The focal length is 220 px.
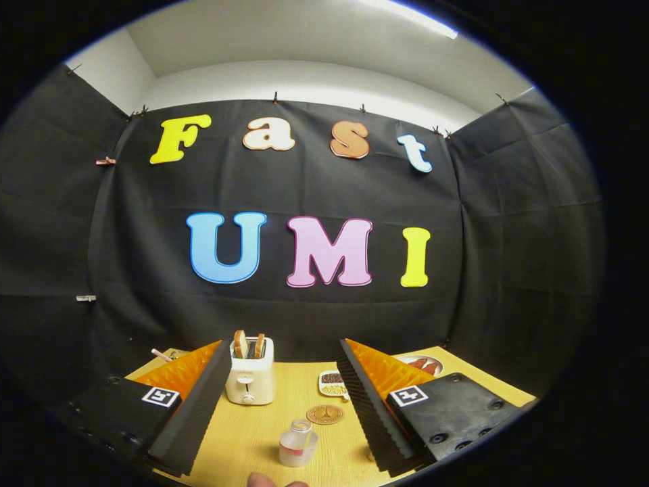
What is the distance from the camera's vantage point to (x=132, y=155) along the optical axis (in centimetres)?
66.3

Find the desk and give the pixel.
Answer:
[256, 433]

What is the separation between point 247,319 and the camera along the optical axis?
2.397 feet

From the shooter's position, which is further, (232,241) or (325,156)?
(325,156)

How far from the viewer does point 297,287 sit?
787 mm

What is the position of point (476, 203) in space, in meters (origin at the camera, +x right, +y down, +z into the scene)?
(0.864, -0.258, 1.009)

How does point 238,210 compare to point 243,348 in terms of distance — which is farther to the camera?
point 238,210

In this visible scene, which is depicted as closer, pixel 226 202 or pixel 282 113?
pixel 226 202

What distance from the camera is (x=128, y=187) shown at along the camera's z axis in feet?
2.13

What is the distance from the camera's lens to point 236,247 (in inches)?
29.72

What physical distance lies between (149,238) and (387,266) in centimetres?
97.1

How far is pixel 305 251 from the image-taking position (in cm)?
81.0

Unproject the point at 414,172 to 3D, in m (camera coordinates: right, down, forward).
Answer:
(0.471, -0.412, 1.020)

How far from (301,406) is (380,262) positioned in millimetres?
674

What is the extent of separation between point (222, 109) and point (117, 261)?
94.8 cm

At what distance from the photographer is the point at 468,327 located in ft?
3.06

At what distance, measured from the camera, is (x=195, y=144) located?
75.9 centimetres

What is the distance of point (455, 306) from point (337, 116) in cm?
129.3
